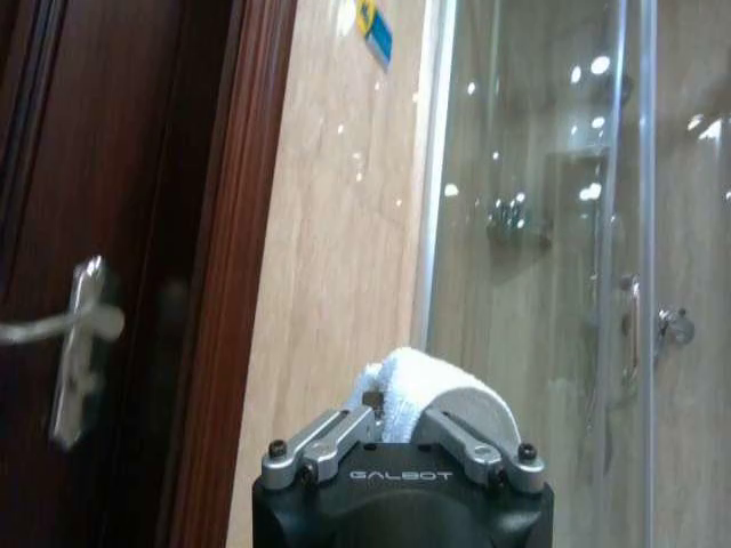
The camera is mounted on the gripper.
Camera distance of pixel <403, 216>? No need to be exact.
~0.80 metres.

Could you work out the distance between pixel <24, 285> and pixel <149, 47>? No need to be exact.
~0.24 metres.

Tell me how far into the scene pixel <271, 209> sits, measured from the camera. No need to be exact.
~0.49 metres.

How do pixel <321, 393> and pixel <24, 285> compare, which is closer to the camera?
Pixel <24, 285>.

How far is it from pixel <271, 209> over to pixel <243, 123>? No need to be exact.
~0.09 metres.

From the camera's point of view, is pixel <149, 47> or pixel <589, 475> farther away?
Pixel <589, 475>.

